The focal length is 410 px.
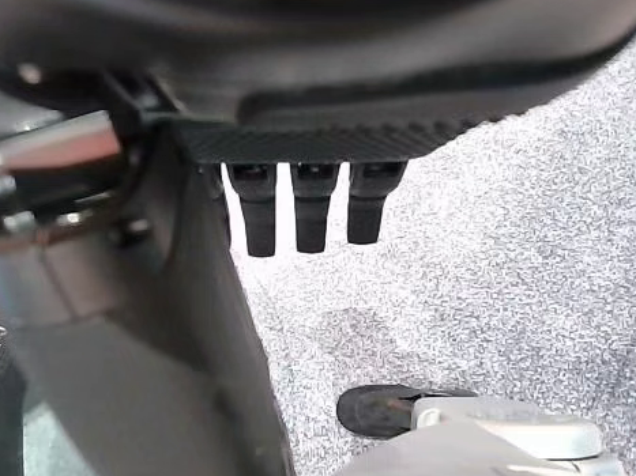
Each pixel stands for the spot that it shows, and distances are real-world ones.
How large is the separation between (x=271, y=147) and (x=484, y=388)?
24.06 inches

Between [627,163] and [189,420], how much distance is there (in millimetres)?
766

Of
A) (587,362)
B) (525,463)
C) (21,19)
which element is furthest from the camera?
(587,362)

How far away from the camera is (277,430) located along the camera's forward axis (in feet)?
0.29

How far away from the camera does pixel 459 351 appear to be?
610 millimetres

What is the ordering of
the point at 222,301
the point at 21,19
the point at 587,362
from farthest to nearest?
1. the point at 587,362
2. the point at 222,301
3. the point at 21,19

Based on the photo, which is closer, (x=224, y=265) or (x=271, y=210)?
(x=224, y=265)

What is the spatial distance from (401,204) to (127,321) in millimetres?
652

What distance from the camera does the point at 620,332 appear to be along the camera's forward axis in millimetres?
592

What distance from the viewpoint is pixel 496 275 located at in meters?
0.64

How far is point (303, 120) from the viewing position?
0.195ft

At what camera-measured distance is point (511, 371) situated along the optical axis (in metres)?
0.59

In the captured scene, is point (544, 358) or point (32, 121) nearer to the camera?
point (32, 121)

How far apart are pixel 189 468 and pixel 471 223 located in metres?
0.65

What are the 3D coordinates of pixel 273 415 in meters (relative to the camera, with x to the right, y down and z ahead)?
(-0.010, 0.039, 0.087)

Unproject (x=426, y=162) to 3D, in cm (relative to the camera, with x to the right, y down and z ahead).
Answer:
(17.3, -12.0, 70.1)

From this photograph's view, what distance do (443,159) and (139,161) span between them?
691 millimetres

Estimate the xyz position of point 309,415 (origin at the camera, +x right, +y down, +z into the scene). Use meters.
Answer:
(-0.013, 0.271, 0.606)

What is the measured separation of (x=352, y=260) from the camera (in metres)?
0.67

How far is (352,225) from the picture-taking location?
163 mm

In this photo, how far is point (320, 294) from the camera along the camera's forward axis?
658 mm

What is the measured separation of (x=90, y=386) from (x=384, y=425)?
0.57 metres
